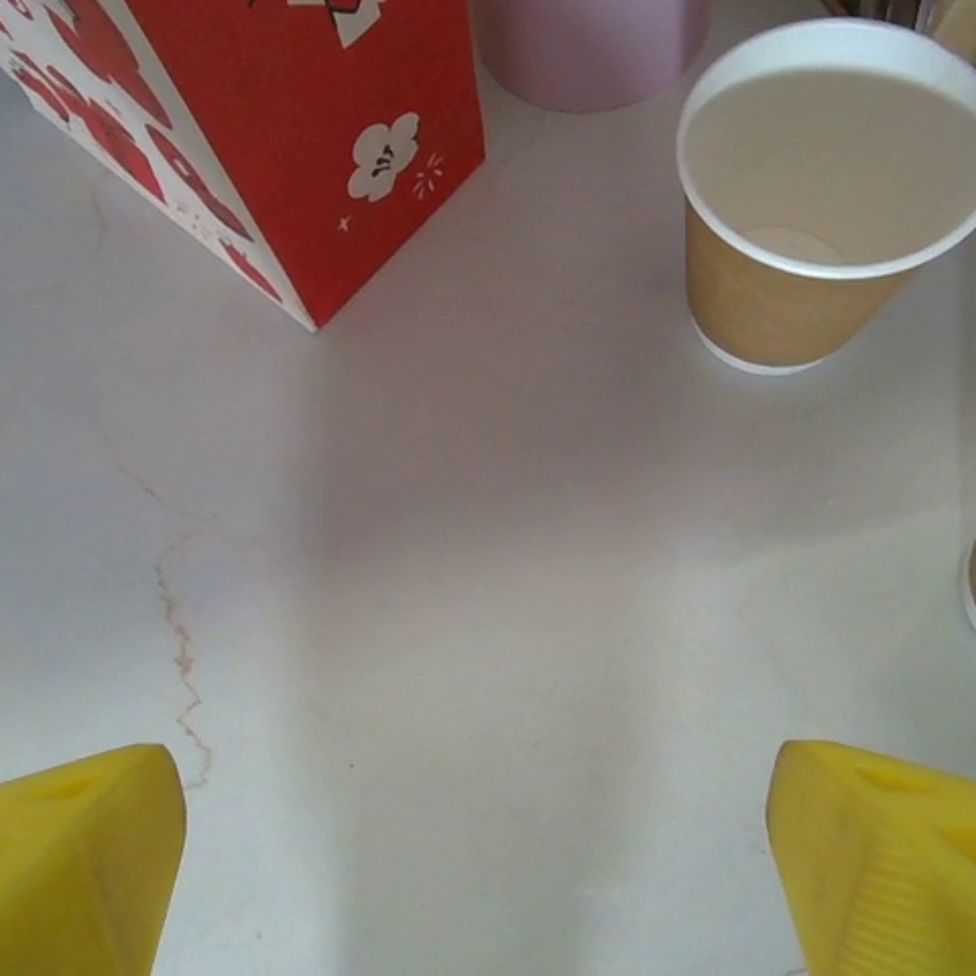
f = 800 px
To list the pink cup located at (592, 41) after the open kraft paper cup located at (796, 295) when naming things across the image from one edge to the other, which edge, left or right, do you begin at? right
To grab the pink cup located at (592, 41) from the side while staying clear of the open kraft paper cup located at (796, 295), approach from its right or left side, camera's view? left
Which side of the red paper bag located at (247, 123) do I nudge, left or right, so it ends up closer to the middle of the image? left
